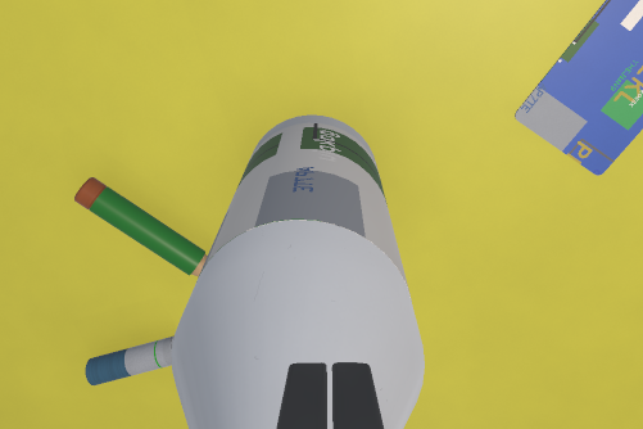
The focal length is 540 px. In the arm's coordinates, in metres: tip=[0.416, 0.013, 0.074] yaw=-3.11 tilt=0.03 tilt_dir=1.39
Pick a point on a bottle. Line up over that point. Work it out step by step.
Bottle: at (298, 290)
Spot straight below the gripper: (329, 287)
Offset right in the image ~ -0.007 m
Offset up in the image ~ 0.000 m
Image right, in the arm's axes = (cos(yaw), sin(yaw)) = (cos(-3.11), sin(-3.11)) = (-1.000, -0.032)
Image up, in the arm's axes = (-sin(yaw), cos(yaw)) = (0.032, -1.000)
Move = offset right * image right + offset up * image up = -0.007 * (-1.000, -0.032) + 0.000 * (0.032, -1.000) = (0.007, 0.000) m
Goal = tip + move = (0.416, 0.013) + (0.007, 0.000) = (0.423, 0.013) m
Distance to move = sqrt(0.007**2 + 0.000**2) = 0.007 m
Lined up already (within 0.02 m)? 0.007 < 0.02, so yes
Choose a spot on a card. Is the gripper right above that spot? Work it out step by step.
Card: at (621, 68)
Spot straight below the gripper: (329, 287)
Offset right in the image ~ 0.134 m
Offset up in the image ~ 0.025 m
Image right, in the arm's axes = (cos(yaw), sin(yaw)) = (cos(-3.11), sin(-3.11)) = (-1.000, -0.032)
Image up, in the arm's axes = (-sin(yaw), cos(yaw)) = (0.032, -1.000)
Move = offset right * image right + offset up * image up = 0.134 * (-1.000, -0.032) + 0.025 * (0.032, -1.000) = (-0.133, -0.029) m
Goal = tip + move = (0.416, 0.013) + (-0.133, -0.029) = (0.283, -0.016) m
Distance to move = sqrt((-0.133)**2 + (-0.029)**2) = 0.136 m
Lined up (within 0.02 m)? 0.136 >= 0.02, so no
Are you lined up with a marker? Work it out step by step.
Marker: at (141, 226)
Spot straight below the gripper: (329, 287)
Offset right in the image ~ -0.092 m
Offset up in the image ~ -0.047 m (measured in the arm's xy plane; from this camera angle, the point appears above the landing spot)
Image right, in the arm's axes = (cos(yaw), sin(yaw)) = (cos(-3.11), sin(-3.11)) = (-1.000, -0.032)
Image up, in the arm's axes = (-sin(yaw), cos(yaw)) = (0.032, -1.000)
Move = offset right * image right + offset up * image up = -0.092 * (-1.000, -0.032) + (-0.047) * (0.032, -1.000) = (0.090, 0.050) m
Goal = tip + move = (0.416, 0.013) + (0.090, 0.050) = (0.506, 0.063) m
Distance to move = sqrt(0.090**2 + 0.050**2) = 0.103 m
Lined up (within 0.02 m)? 0.103 >= 0.02, so no
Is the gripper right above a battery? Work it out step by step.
Battery: at (130, 361)
Spot straight below the gripper: (329, 287)
Offset right in the image ~ -0.106 m
Offset up in the image ~ -0.125 m
Image right, in the arm's axes = (cos(yaw), sin(yaw)) = (cos(-3.11), sin(-3.11)) = (-1.000, -0.032)
Image up, in the arm's axes = (-sin(yaw), cos(yaw)) = (0.032, -1.000)
Move = offset right * image right + offset up * image up = -0.106 * (-1.000, -0.032) + (-0.125) * (0.032, -1.000) = (0.102, 0.128) m
Goal = tip + move = (0.416, 0.013) + (0.102, 0.128) = (0.518, 0.141) m
Distance to move = sqrt(0.102**2 + 0.128**2) = 0.164 m
Lined up (within 0.02 m)? 0.164 >= 0.02, so no
